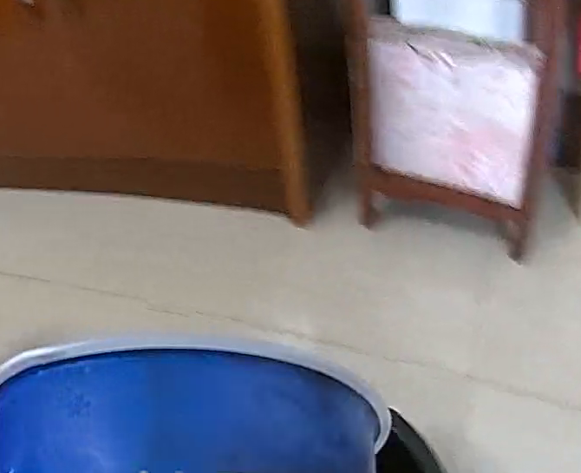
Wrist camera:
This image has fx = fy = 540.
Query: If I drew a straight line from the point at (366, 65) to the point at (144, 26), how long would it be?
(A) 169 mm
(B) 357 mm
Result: B
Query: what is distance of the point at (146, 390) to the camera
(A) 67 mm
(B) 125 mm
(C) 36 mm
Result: A
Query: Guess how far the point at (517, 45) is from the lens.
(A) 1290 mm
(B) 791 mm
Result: B
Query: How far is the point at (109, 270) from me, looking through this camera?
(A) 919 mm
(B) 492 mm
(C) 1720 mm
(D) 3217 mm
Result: A
